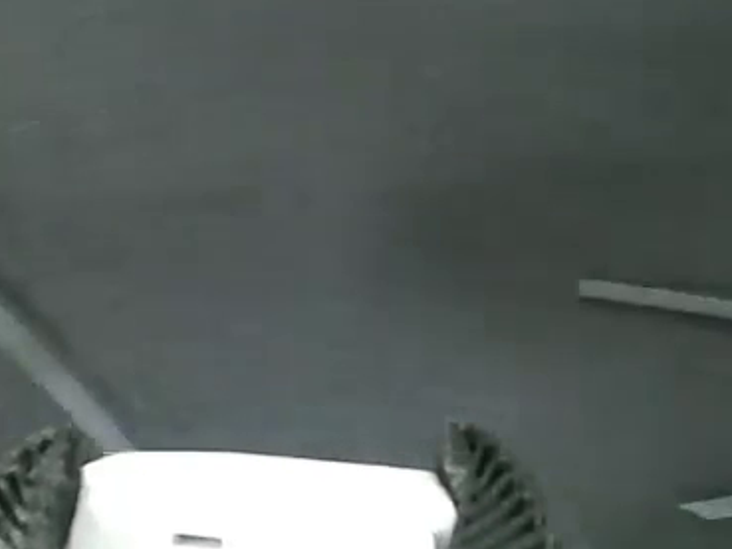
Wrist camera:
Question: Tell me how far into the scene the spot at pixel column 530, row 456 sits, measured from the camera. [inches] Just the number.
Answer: 9.0

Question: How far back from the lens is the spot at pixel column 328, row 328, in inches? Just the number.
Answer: 8.7

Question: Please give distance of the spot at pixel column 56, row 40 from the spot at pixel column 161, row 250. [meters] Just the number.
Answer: 0.056

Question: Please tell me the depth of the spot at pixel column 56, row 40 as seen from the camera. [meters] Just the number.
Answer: 0.214

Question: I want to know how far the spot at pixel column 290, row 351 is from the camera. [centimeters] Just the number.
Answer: 22.1

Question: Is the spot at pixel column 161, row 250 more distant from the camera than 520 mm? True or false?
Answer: false

